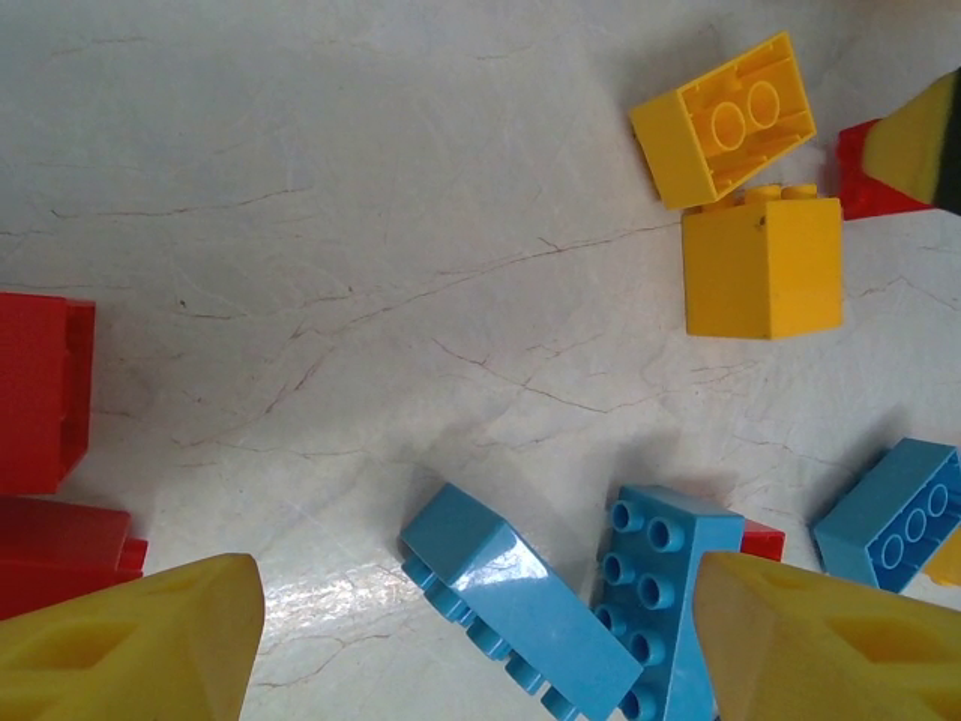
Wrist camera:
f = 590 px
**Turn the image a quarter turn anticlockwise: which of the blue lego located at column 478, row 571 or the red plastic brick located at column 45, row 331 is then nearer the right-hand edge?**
the blue lego

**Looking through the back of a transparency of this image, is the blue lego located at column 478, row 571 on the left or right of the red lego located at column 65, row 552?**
left

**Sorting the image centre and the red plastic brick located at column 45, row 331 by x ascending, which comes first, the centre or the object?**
the object

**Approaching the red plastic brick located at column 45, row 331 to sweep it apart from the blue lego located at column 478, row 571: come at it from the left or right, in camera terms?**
right

